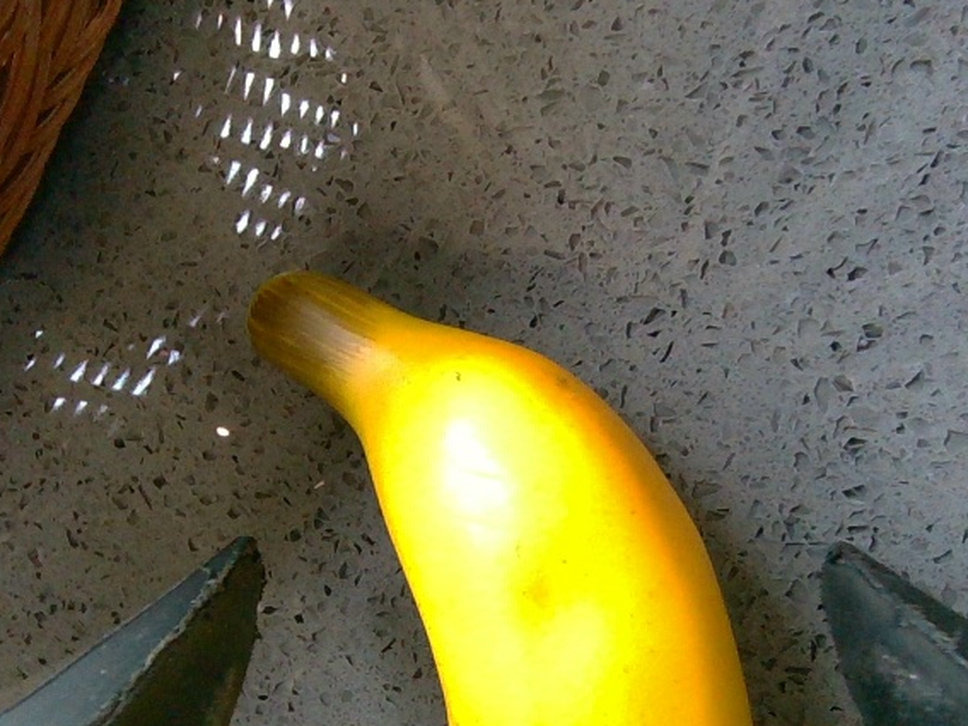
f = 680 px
Give the lateral move that would center the gripper on the wicker basket near (17, 48). Answer in cm. Just the number. Use signs: + is left.
Answer: 8.1
What forward distance along the tool axis separates the fingertips from the wicker basket near (17, 48) (cm)? Just the number.
Answer: 4.2
